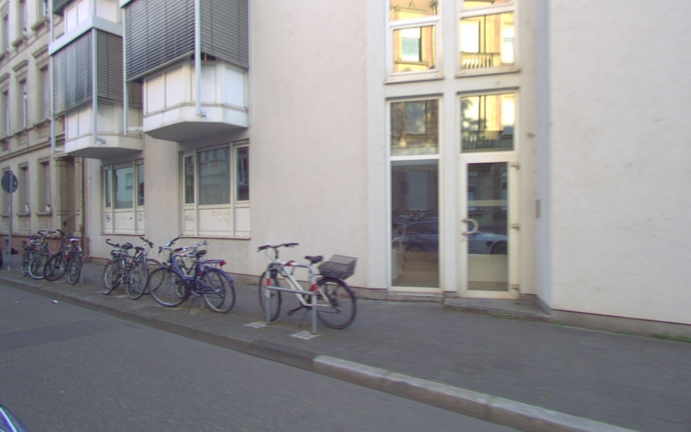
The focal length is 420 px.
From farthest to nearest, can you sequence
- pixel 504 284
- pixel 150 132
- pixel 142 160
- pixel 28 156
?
pixel 28 156 > pixel 142 160 > pixel 150 132 > pixel 504 284

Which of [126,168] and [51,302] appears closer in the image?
[51,302]

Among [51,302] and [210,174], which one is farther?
[210,174]

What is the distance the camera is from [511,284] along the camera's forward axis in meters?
6.52

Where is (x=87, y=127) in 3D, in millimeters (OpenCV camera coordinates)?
(-6981, -2331, 11258)

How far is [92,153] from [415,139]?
367 inches

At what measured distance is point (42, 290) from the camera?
9.11 m

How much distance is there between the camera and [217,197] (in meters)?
9.81

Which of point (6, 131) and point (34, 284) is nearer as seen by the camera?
point (34, 284)

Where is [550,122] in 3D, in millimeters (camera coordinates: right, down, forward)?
(2676, -1178, 5467)

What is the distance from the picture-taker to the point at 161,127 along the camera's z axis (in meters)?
8.90

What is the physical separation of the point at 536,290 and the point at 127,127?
9.20m

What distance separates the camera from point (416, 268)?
30.6 feet

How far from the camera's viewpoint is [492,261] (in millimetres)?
7899

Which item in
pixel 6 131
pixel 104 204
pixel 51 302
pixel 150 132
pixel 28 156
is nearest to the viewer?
pixel 51 302

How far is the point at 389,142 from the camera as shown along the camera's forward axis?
7.07 metres

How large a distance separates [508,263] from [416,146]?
9.28ft

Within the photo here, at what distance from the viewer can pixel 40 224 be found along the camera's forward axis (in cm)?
1663

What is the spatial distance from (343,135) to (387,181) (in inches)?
45.5

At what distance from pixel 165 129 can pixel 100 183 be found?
5951 mm

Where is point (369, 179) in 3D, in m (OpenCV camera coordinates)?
(0.41, -0.60, 7.08)

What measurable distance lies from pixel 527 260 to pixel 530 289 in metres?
0.44

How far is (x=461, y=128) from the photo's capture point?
6779mm
